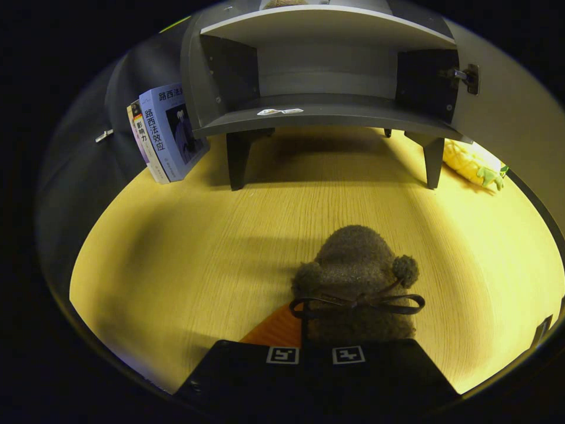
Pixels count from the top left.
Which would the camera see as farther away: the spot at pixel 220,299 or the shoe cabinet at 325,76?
shoe cabinet at 325,76

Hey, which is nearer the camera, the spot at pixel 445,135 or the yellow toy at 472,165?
spot at pixel 445,135

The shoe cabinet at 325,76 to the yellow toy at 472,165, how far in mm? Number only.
407

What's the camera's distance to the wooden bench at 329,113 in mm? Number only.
195

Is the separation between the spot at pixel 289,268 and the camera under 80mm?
no

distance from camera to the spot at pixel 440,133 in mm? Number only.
162

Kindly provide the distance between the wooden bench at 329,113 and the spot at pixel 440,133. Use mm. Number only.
144

